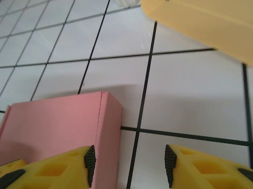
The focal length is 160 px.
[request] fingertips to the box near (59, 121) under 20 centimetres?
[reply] Yes.
